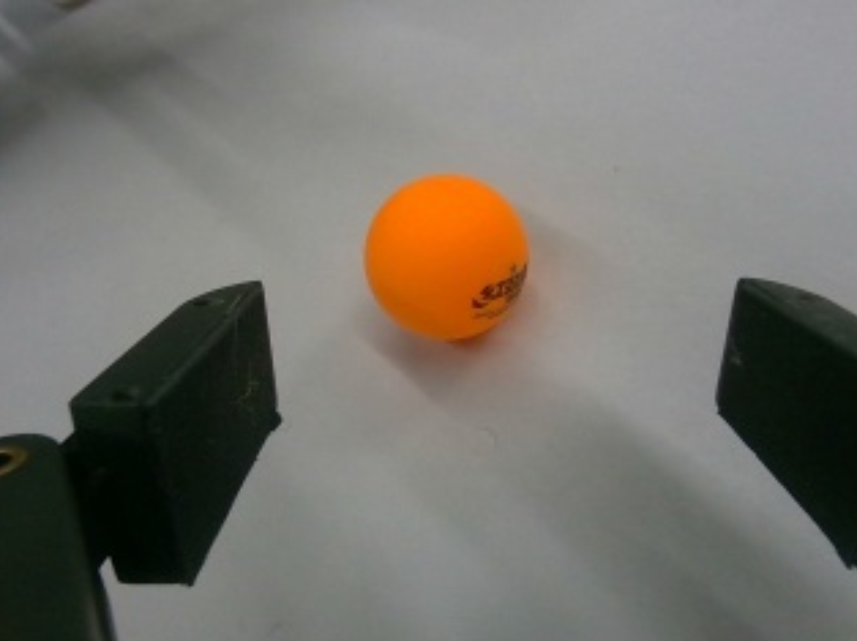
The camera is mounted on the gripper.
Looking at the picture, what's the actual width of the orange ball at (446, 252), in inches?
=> Best guess: 1.4 in.
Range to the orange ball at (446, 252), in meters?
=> Approximately 0.127 m.
